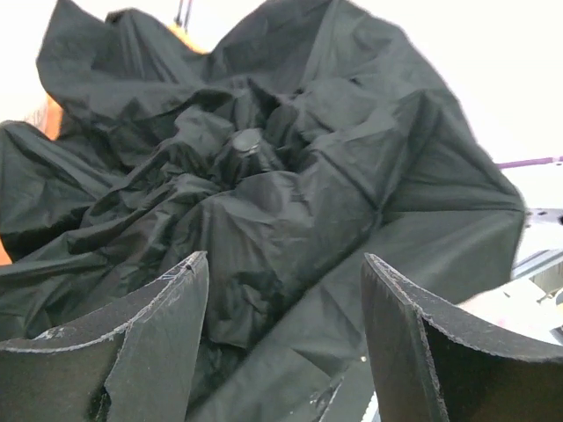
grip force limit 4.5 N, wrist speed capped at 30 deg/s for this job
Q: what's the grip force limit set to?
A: 4.5 N
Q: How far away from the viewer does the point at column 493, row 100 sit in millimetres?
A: 691
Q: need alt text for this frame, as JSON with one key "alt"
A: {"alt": "Crumpled dark fabric in front of two black gripper fingers, with a bright white background"}
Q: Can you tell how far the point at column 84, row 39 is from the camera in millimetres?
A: 443
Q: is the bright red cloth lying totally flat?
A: It's black or dark grey, and it's crumpled.
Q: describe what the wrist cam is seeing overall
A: A large piece of crumpled dark fabric fills most of the view against a very bright, washed-out background. Two dark gripper fingers reach in from the bottom edge, one on each side. Bits of orange show at the left and top, and a thin purple line and some clutter show at the right.
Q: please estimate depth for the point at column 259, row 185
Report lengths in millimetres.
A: 263
